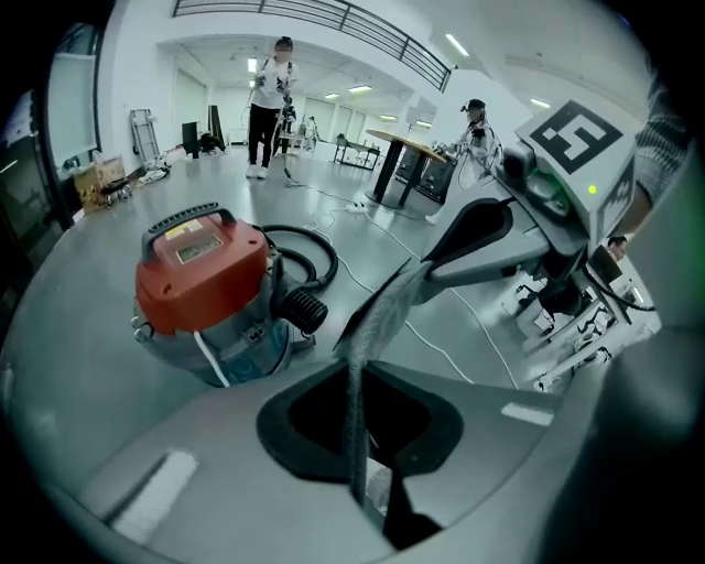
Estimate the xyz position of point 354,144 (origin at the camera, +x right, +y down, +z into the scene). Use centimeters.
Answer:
(4.4, -320.6, 332.7)

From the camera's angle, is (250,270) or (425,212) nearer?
(250,270)

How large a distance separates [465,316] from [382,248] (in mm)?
697

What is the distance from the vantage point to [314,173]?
7.272 ft

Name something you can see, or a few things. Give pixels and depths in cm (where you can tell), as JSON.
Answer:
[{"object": "person", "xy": [270, 104]}, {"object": "round table", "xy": [408, 160], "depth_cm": 350.4}, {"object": "red-topped vacuum cleaner", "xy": [204, 286], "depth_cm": 14.4}]

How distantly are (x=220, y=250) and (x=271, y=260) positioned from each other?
0.08 m

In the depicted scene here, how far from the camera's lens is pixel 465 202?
13.5 cm

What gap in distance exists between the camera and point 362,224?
1335mm

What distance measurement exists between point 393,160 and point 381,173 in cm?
30.5

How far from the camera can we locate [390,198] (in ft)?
7.12

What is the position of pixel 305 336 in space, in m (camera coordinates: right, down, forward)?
(-0.142, 0.175, 0.483)

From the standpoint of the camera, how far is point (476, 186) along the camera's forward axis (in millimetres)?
133

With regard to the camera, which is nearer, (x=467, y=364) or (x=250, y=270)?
(x=250, y=270)

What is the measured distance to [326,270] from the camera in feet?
2.74

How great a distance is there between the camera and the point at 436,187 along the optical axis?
124.96 inches

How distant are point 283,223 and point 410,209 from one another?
171.8cm

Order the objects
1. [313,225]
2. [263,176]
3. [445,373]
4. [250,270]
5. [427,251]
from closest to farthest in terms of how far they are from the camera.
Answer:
[427,251], [250,270], [445,373], [313,225], [263,176]

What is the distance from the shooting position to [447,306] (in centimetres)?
89.7
